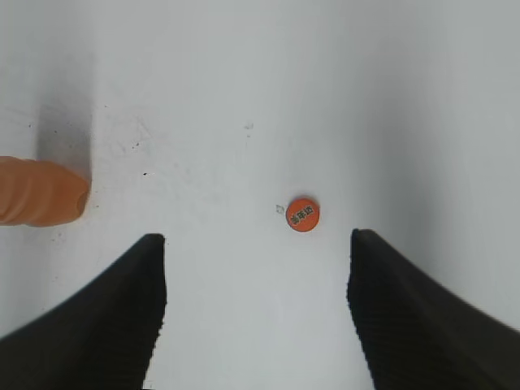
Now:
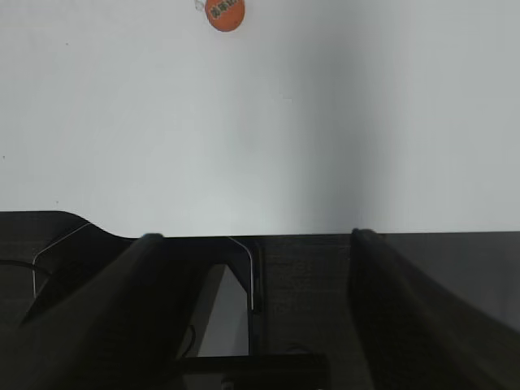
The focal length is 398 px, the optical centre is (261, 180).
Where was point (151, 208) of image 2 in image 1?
out of view
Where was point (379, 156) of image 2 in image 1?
hidden
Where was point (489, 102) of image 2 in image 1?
out of view
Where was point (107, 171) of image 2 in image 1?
[195, 353]
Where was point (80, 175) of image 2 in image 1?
[172, 356]
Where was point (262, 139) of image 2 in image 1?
[337, 330]
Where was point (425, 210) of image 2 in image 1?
out of view
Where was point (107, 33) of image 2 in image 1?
[202, 233]
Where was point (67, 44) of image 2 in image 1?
[169, 241]
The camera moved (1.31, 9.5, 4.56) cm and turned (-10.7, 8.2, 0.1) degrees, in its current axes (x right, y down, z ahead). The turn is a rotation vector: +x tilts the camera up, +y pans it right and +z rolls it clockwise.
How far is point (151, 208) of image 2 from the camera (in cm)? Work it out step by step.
In image 1: out of view, so can't triangulate
Depth by eye ≈ 32.7 cm
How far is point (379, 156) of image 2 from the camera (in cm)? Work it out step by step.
In image 1: hidden, so can't triangulate
Depth by eye ≈ 31.9 cm
